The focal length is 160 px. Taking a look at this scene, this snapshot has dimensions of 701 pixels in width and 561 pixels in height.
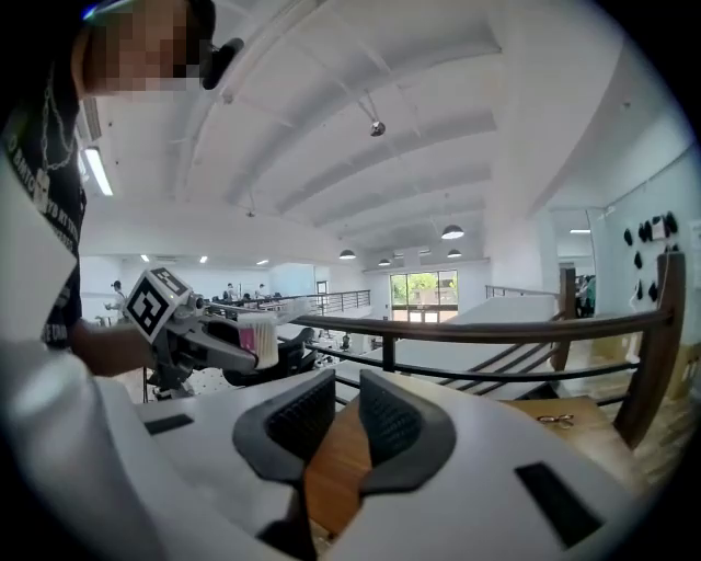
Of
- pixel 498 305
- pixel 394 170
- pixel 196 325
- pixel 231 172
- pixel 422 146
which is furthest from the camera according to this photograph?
pixel 394 170

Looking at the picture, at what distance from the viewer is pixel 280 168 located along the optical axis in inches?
114.12

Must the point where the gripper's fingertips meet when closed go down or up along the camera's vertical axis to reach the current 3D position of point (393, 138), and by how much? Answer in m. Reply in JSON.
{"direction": "up", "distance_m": 2.670}

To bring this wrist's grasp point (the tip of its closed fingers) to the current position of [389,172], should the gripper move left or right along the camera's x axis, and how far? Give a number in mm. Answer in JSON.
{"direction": "right", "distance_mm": 904}

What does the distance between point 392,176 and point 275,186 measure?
9.273 ft

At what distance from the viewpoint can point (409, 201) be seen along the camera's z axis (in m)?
4.233

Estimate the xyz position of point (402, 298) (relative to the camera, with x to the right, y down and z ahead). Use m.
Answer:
(1.993, 0.485, 6.050)

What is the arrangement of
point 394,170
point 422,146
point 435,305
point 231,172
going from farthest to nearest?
point 435,305
point 394,170
point 231,172
point 422,146

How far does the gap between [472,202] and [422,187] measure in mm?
1873

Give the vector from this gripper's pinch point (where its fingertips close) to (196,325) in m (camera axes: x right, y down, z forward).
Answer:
(-0.200, 0.002, 0.068)

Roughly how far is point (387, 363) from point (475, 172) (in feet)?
15.266

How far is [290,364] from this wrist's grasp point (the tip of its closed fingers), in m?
0.510

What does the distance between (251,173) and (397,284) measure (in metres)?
5.524

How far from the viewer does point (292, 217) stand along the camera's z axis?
5.249m

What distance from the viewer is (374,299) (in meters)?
6.150

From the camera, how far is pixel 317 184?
363.0cm

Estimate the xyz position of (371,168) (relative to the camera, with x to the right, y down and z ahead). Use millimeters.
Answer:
(480, -2511, 3099)

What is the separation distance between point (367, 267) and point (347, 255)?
1.312 meters

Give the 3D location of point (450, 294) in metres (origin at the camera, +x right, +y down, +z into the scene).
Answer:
(3.753, 0.315, 5.595)

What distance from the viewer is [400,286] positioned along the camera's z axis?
6.047 m

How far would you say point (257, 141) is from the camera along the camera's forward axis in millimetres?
2031

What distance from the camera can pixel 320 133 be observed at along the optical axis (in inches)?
84.29

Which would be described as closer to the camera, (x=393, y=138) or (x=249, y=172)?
(x=393, y=138)

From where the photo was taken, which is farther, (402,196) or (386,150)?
(402,196)

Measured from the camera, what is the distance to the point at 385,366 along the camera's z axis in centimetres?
80.4

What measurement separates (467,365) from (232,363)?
2266 mm
